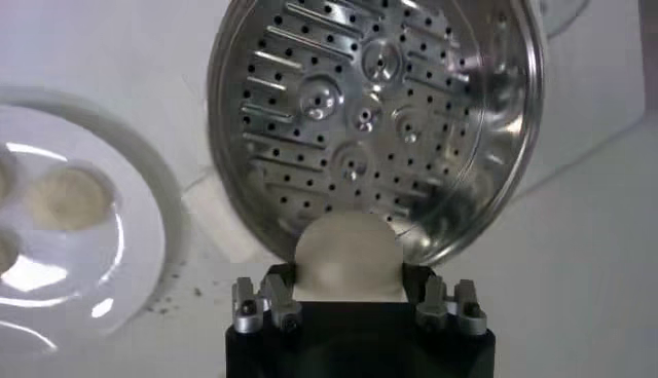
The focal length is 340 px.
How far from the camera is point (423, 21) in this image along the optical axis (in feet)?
1.095

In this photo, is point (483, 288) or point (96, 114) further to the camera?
point (483, 288)

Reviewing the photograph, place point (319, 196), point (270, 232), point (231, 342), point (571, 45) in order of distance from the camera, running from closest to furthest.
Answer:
point (231, 342), point (270, 232), point (319, 196), point (571, 45)

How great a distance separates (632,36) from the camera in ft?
1.907

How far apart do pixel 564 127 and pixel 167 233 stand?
687 millimetres

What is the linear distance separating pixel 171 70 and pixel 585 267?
2.815 feet

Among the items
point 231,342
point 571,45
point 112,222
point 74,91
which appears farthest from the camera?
point 571,45

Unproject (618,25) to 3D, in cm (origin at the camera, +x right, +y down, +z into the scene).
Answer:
(48.6, -28.2, 57.0)

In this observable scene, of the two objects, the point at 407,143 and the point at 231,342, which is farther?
the point at 407,143

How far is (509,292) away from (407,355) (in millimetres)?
647

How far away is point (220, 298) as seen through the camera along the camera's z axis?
51.4cm

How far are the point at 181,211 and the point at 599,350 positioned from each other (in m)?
0.999

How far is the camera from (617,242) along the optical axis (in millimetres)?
717

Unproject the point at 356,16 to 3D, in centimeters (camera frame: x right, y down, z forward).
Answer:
(2.2, -16.4, 31.7)

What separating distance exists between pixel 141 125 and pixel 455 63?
381 millimetres

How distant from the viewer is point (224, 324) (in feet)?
1.731

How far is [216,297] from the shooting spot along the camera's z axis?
51.2 cm

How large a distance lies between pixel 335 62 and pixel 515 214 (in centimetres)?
47.7

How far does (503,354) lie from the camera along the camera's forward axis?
2.361 ft

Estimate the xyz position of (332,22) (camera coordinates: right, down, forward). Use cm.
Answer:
(0.0, -15.7, 31.3)

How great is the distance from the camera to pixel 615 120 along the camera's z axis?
0.629m

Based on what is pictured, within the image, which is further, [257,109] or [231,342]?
[257,109]

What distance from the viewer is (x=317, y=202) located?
0.359 meters
